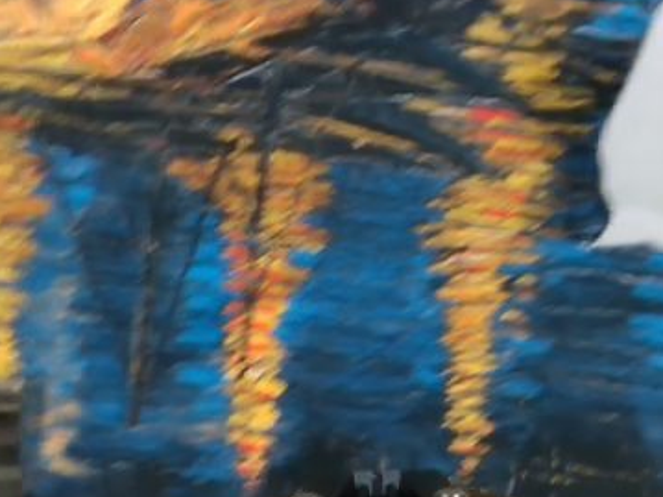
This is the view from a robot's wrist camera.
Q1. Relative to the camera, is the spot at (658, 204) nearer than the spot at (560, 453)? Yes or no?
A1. yes

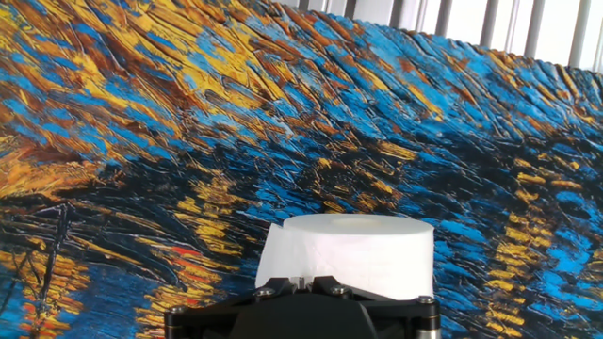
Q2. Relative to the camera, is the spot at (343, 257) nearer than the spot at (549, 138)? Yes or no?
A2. yes

